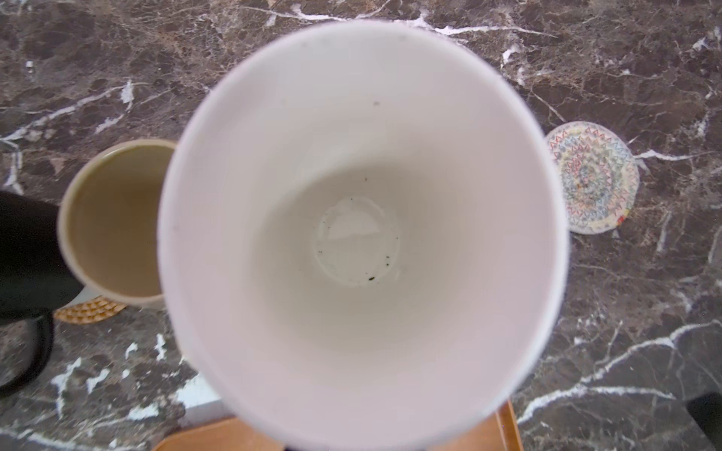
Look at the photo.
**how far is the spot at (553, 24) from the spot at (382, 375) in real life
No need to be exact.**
0.38 m

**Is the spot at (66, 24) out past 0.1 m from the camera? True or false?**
True.

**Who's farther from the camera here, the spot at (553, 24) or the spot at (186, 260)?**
The spot at (553, 24) is further away.

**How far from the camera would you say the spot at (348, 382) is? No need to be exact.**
0.06 m.

